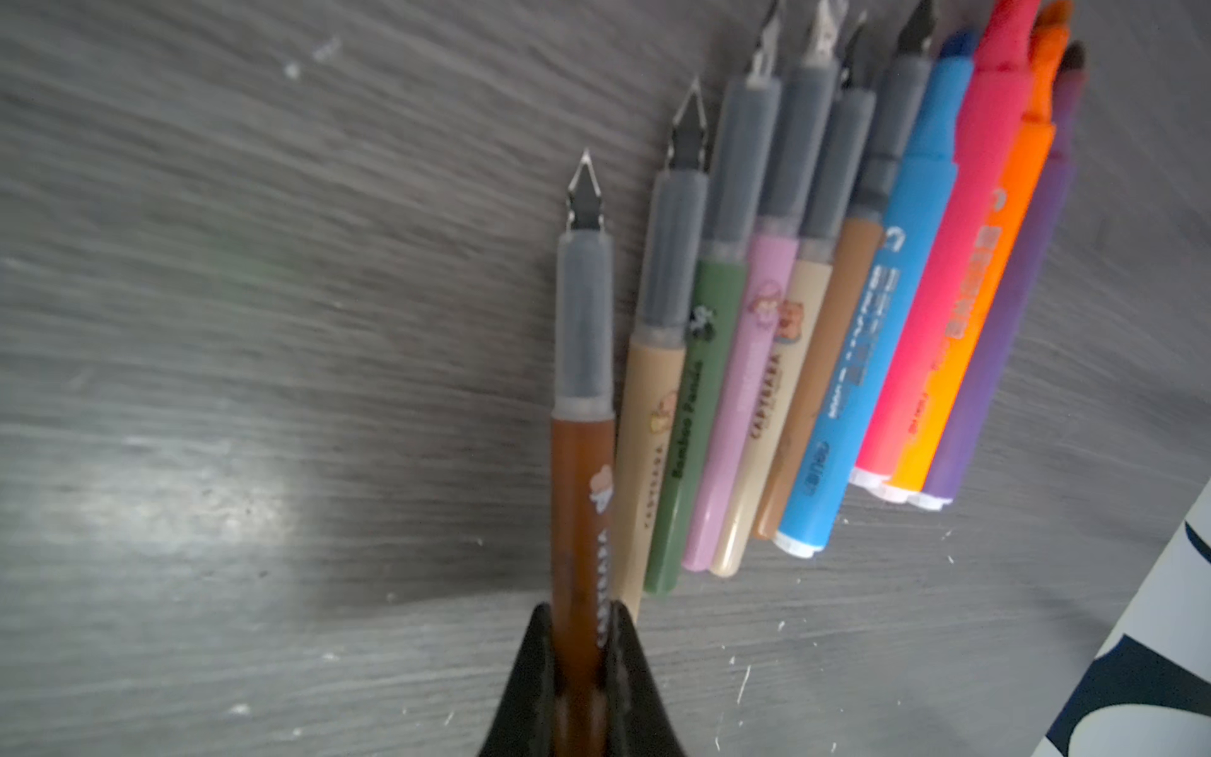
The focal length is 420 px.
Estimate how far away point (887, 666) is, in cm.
19.0
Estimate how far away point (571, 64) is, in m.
0.073
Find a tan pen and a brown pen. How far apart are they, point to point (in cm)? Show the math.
Tan pen: pixel (678, 193), depth ≈ 8.0 cm
Brown pen: pixel (586, 513), depth ≈ 7.5 cm
Offset in the image plane ≈ 5.8 cm
Depth offset = 8.0 - 7.5 = 0.5 cm
Total distance = sqrt(offset in the image plane^2 + depth offset^2) = sqrt(5.8^2 + 0.5^2) = 5.8 cm
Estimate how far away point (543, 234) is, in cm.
8.0
